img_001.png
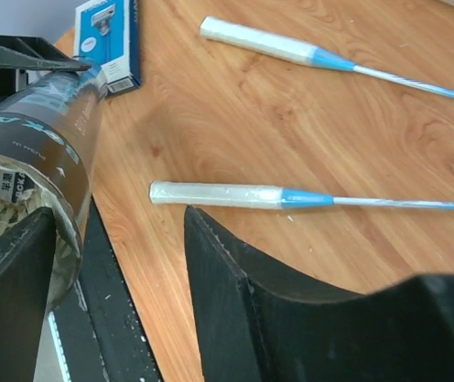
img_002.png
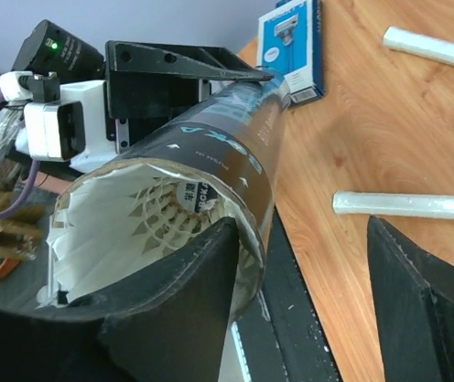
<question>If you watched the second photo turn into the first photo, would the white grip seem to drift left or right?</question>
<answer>left</answer>
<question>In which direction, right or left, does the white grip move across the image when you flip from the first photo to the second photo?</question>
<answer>right</answer>
